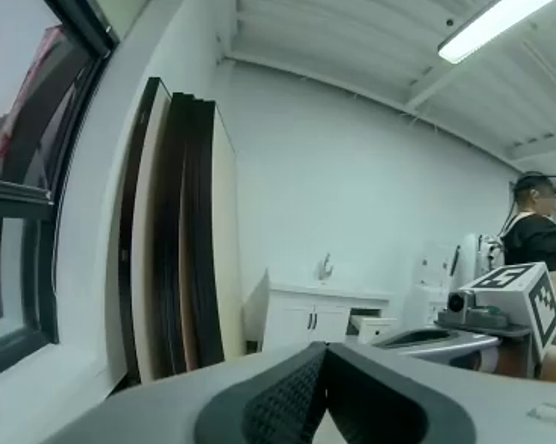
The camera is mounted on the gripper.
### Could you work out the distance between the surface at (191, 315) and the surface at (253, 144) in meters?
1.53

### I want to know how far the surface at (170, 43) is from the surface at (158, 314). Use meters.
1.45

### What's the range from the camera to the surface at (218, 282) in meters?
1.25

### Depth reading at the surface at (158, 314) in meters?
1.07

